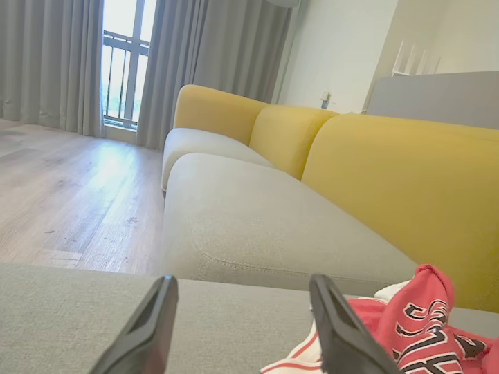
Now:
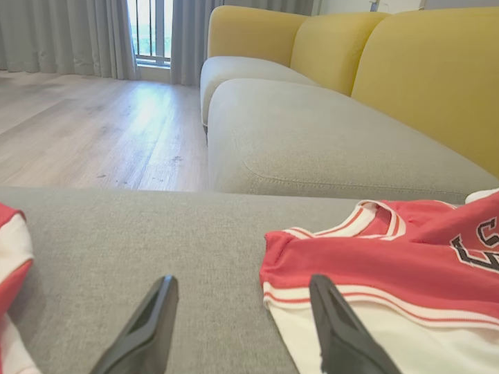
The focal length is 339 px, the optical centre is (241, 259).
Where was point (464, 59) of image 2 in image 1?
[396, 162]
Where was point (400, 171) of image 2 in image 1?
[339, 261]
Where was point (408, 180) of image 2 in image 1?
[346, 270]
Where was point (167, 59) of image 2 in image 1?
[134, 122]
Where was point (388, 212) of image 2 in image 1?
hidden
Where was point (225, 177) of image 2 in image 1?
[175, 253]
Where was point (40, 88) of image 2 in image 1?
[0, 135]
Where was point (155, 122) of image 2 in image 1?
[114, 181]
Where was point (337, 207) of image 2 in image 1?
[276, 303]
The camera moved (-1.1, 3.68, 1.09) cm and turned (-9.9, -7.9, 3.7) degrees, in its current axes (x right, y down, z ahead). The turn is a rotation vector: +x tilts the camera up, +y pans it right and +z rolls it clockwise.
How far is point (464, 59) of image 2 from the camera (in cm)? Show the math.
In image 1: (396, 162)
Lens distortion: too large to triangulate
Estimated depth: about 84.7 cm
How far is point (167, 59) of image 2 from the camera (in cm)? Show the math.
In image 1: (134, 122)
Lens distortion: small
Corrected for the turn = (134, 122) rotated by (9.9, 7.9, -3.7) degrees = (166, 61)
Disparity in y = 61 - 59 = 2 px, too small to triangulate
Estimated depth: about 328.1 cm
